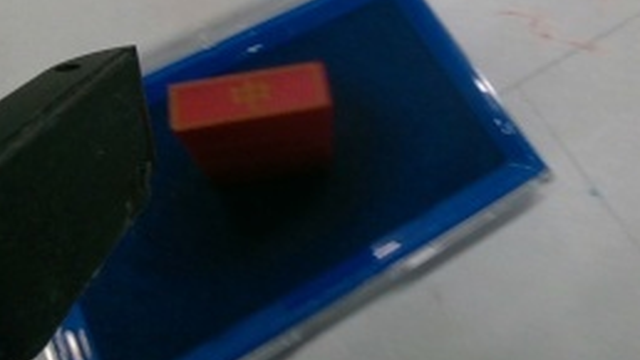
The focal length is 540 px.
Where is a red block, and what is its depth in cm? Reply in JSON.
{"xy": [249, 117], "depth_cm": 11.6}
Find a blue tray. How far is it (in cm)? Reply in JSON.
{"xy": [234, 261], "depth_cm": 14.1}
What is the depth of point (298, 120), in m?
0.120
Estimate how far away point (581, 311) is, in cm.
15.5
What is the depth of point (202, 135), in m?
0.119
